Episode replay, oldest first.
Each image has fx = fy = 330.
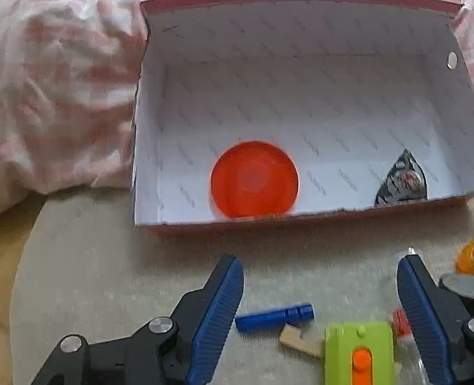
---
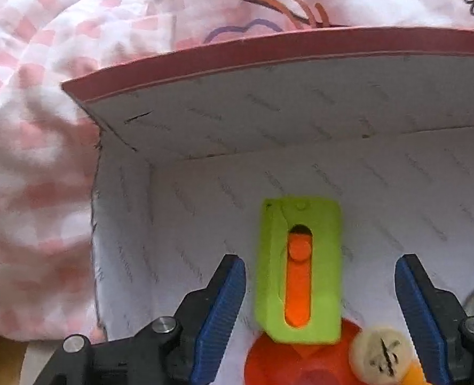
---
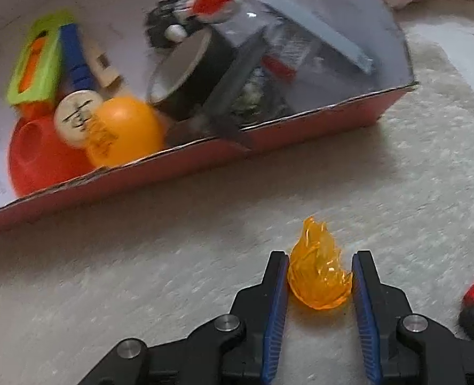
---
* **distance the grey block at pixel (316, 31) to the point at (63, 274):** 17.4 cm
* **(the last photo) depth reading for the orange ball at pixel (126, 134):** 13.7 cm
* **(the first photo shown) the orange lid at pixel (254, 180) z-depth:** 24.4 cm
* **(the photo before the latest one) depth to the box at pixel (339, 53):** 10.5 cm
